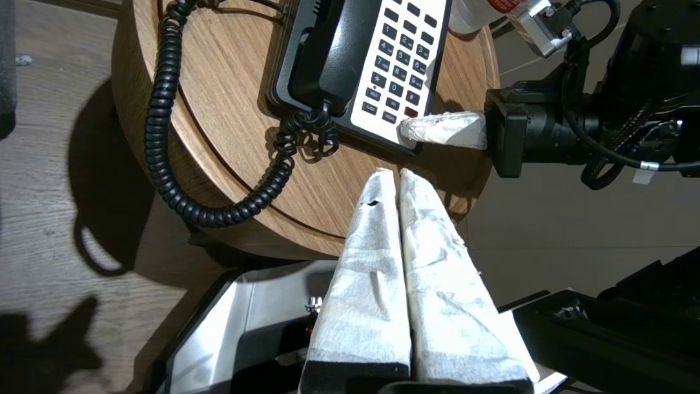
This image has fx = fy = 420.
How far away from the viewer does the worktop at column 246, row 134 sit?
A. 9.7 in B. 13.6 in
B. 13.6 in
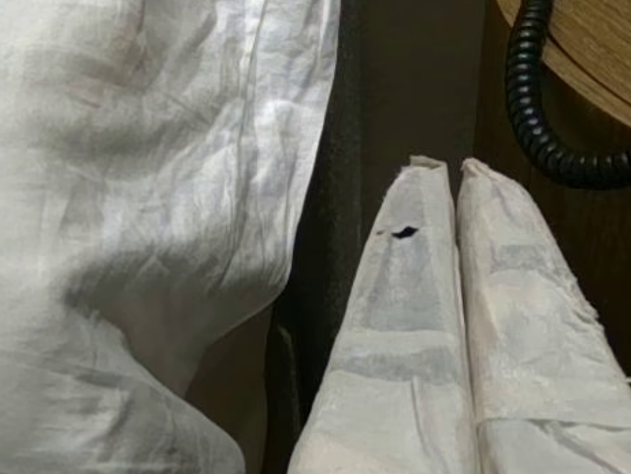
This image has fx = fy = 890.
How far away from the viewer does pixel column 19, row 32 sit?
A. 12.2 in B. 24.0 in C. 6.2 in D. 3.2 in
A. 12.2 in
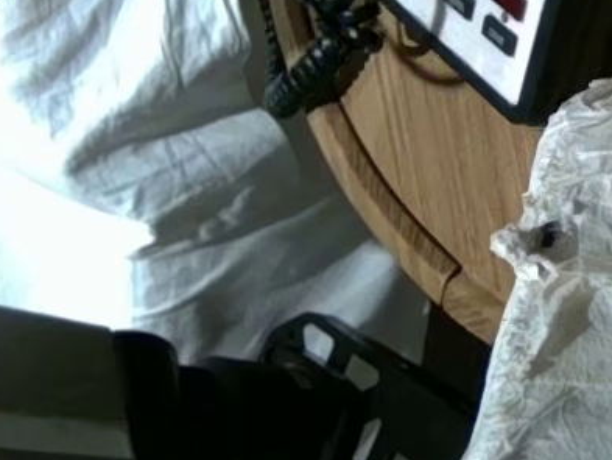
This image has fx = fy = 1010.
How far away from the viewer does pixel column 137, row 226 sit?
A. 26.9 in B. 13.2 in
A. 26.9 in
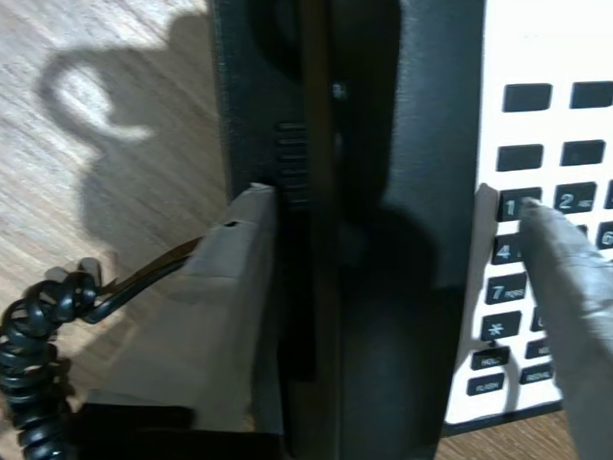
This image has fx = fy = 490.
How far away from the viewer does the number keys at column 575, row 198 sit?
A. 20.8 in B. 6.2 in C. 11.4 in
B. 6.2 in
